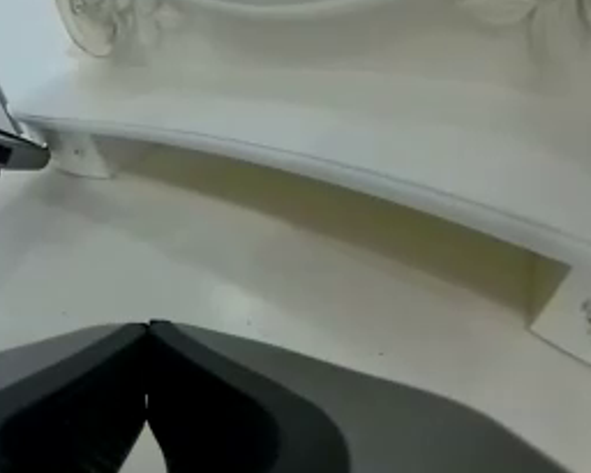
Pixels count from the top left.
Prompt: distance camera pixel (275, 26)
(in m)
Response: About 0.255 meters

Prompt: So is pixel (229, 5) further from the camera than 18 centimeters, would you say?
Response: Yes

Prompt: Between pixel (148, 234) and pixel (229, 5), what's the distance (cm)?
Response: About 21.4 centimeters

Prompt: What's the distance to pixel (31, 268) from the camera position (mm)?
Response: About 266 millimeters

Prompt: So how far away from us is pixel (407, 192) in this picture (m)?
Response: About 0.197 meters

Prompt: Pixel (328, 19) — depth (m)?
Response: About 0.236 meters

